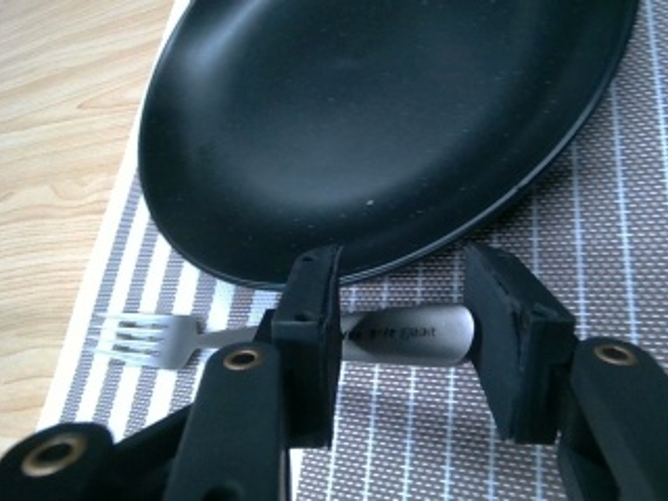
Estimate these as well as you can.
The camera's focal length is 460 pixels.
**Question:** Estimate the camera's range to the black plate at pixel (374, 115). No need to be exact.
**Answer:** Around 0.18 meters.

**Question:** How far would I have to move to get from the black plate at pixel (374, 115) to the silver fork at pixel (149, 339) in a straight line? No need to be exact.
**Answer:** Around 0.14 meters.

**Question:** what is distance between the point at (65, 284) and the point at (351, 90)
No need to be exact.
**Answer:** Around 0.19 meters.

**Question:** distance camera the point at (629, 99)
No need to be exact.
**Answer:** Around 0.14 meters.

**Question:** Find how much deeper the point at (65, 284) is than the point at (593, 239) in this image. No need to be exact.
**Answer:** Around 0.12 meters.

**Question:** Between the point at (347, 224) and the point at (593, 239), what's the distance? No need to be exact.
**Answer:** Around 0.08 meters.

